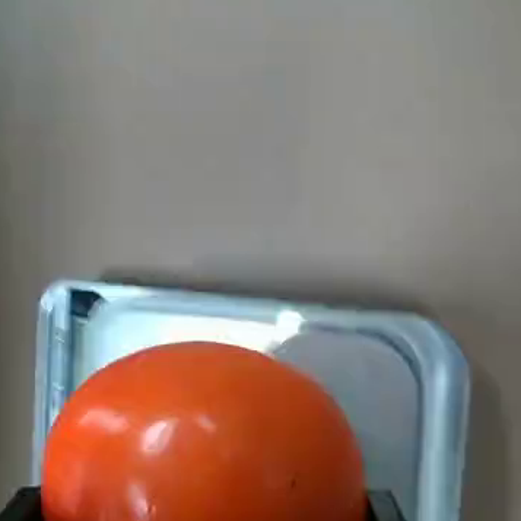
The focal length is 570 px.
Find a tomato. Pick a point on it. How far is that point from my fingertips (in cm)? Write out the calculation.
Where the fingertips would meet: pixel (210, 498), depth ≈ 15.6 cm
Tomato: pixel (205, 491), depth ≈ 11.5 cm
Forward = object depth − fingertip depth = 11.5 − 15.6 = -4.1 cm
Right of the fingertips ≈ 0.1 cm
Down from the fingertips ≈ -1.6 cm
Distance = √(forward² + right² + down²) = √((-4.1)² + 0.1² + (-1.6)²) = 4.4 cm
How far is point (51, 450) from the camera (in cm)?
13.2
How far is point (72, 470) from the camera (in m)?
0.124
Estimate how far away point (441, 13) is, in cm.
20.1
